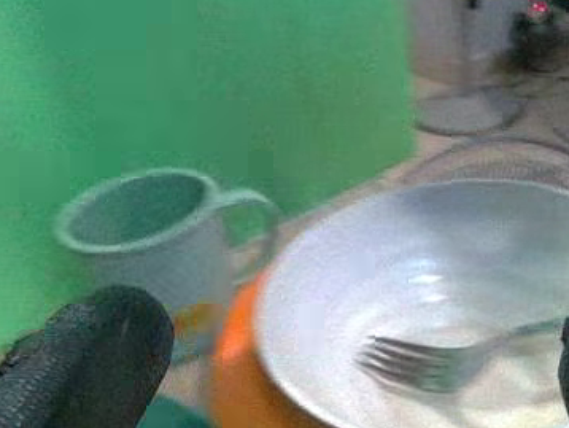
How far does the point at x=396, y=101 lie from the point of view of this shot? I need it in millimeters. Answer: ~453 mm
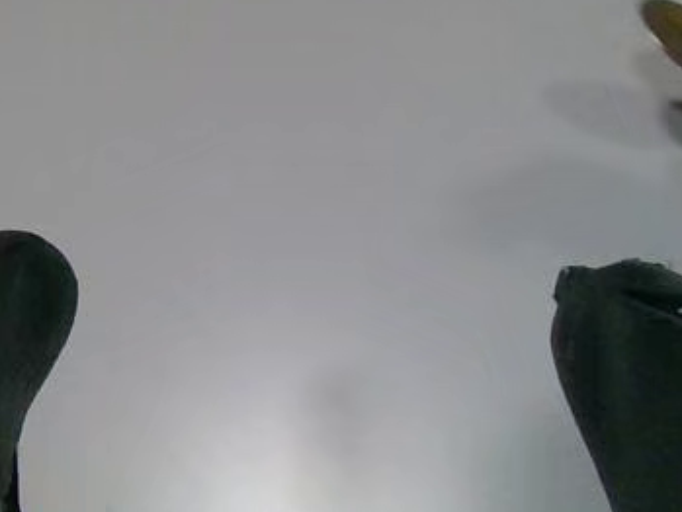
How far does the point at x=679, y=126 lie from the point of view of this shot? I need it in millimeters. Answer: ~342 mm
